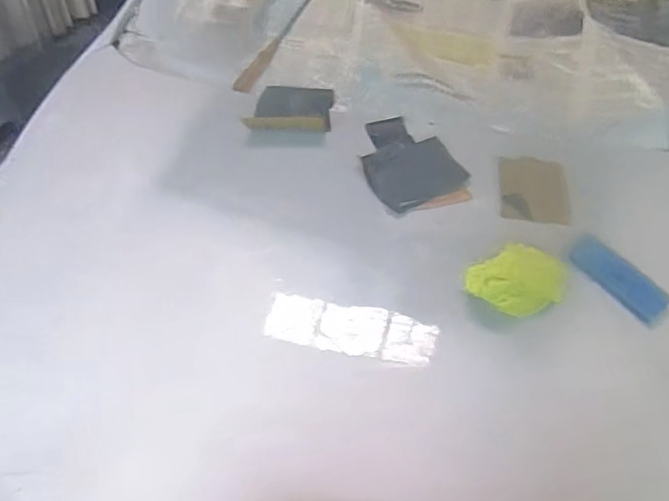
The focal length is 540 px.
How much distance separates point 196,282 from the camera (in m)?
0.829

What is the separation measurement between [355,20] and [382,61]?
4.23 inches

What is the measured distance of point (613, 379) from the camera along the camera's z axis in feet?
2.400

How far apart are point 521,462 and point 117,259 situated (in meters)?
0.651

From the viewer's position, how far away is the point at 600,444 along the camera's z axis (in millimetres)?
716

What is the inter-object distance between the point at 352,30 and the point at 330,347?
0.627m

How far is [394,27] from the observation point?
1.042 meters

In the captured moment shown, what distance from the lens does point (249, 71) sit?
3.483 feet

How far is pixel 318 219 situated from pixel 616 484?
0.558 meters

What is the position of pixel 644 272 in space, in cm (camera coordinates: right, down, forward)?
(44.8, 3.2, 76.3)

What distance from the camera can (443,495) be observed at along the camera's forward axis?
0.738 metres

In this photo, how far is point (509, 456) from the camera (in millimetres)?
727

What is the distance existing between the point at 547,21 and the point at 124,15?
2.905 feet

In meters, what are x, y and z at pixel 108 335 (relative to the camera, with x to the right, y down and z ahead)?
(-0.323, 0.121, 0.783)

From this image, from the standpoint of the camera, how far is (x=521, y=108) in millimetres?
960

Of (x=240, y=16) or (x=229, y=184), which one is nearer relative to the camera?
(x=229, y=184)

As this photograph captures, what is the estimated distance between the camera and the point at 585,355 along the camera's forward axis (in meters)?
0.737

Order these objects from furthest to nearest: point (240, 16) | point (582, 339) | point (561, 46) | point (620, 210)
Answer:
point (240, 16)
point (561, 46)
point (620, 210)
point (582, 339)

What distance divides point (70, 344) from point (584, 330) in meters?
0.713

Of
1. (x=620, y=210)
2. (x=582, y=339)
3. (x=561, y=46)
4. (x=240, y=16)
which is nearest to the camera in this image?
(x=582, y=339)

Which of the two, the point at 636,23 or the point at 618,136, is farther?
the point at 636,23

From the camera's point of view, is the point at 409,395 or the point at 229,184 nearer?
the point at 409,395

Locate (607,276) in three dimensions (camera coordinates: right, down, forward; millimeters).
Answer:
(387, 37, 749)
